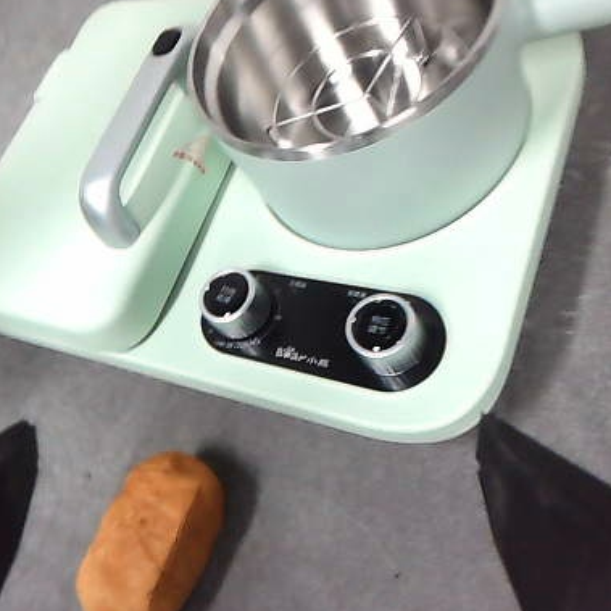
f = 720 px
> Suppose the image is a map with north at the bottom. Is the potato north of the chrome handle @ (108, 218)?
Yes
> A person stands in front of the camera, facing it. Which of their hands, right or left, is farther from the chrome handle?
Left
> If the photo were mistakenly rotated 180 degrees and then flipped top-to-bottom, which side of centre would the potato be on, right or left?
Right
